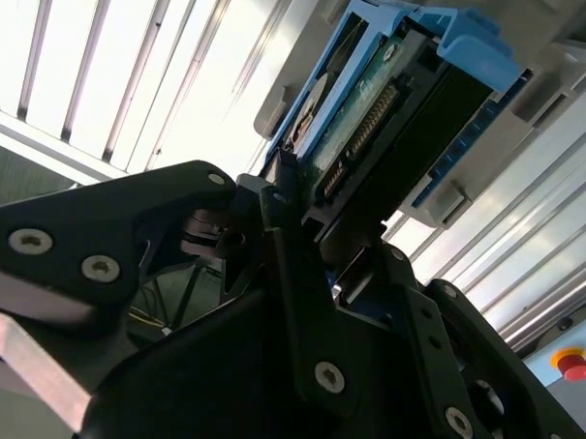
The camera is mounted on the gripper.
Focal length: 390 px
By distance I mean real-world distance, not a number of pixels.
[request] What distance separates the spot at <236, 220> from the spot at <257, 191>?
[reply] The distance is about 1.2 centimeters.
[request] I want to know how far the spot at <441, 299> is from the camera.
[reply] It's 11.7 centimeters away.
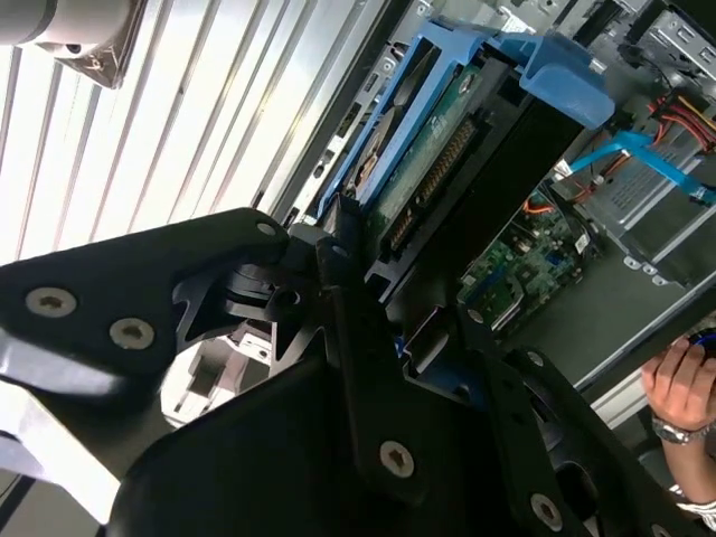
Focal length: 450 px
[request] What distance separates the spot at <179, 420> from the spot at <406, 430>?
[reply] The distance is about 76.7 centimeters.
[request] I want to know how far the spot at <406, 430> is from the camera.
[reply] It's 7.0 centimeters away.
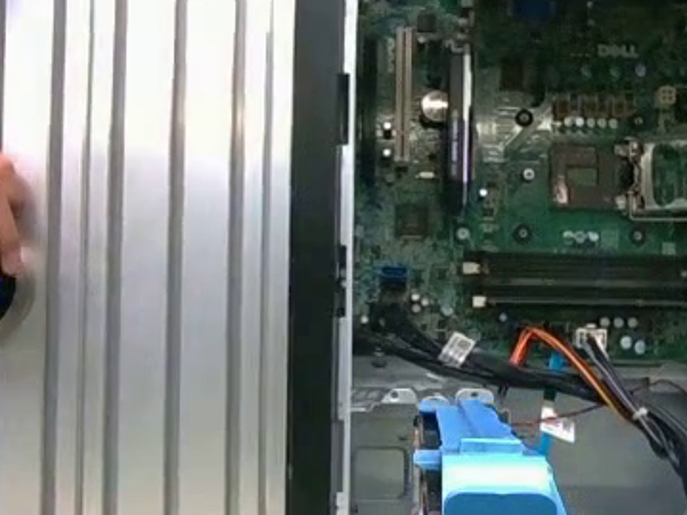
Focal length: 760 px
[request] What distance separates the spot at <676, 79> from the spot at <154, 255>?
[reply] The distance is about 36.1 centimeters.
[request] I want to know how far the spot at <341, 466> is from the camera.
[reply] It's 32.7 centimeters away.
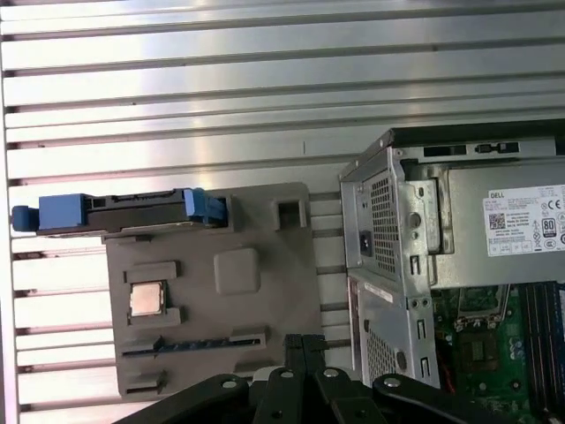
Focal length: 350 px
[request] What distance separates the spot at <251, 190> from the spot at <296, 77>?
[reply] The distance is about 13.6 centimeters.
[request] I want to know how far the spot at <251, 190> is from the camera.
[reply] It's 37.5 centimeters away.
